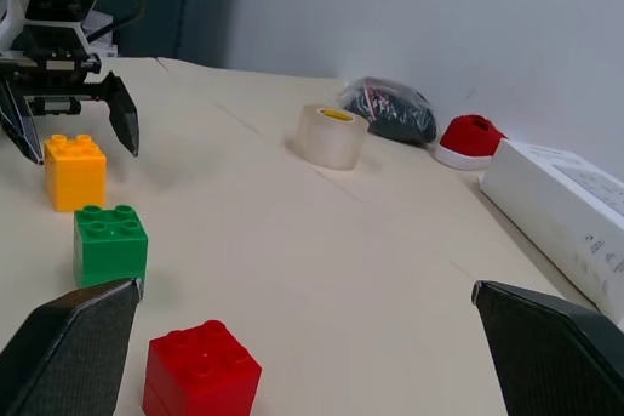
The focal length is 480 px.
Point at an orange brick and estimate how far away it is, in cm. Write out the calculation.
Location: (75, 163)
Edges: (46, 173), (106, 173)
Apparent size = 106 - 46 = 60 px
Real size: about 3.6 cm
Depth = focal length * real size / apparent size = 480 * 3.6 / 60 = 28.8 cm
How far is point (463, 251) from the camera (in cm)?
39.5
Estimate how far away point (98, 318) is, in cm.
8.0
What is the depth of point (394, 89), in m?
0.719
